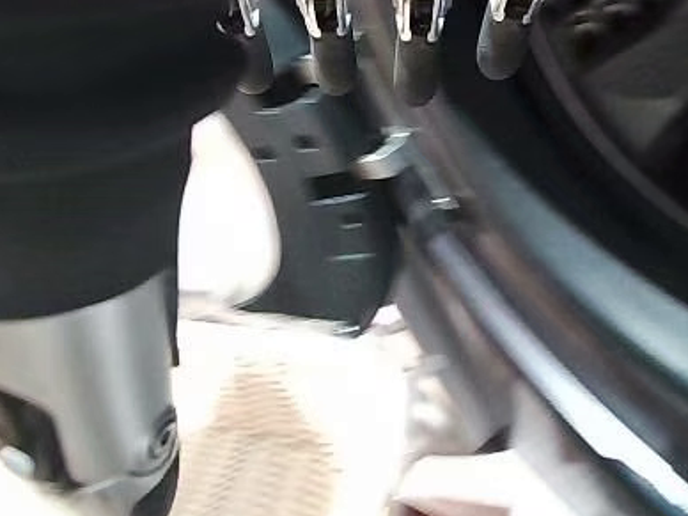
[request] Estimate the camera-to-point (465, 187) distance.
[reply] 11.1 inches
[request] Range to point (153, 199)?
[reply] 2.8 inches
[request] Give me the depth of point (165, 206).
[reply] 3.0 inches
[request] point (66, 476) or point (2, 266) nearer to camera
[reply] Point (2, 266)
